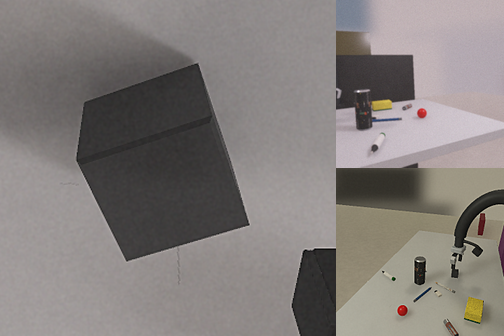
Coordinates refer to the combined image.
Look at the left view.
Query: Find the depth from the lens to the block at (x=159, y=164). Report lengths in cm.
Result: 14.1 centimetres or so.
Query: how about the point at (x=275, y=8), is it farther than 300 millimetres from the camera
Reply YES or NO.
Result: NO
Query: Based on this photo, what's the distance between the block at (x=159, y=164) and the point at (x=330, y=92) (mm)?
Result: Straight line: 62 millimetres.
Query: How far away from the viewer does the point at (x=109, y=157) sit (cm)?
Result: About 13.9 centimetres.
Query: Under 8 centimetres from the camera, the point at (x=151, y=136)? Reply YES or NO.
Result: NO
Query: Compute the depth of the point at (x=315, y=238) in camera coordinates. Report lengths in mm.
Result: That's 201 millimetres.
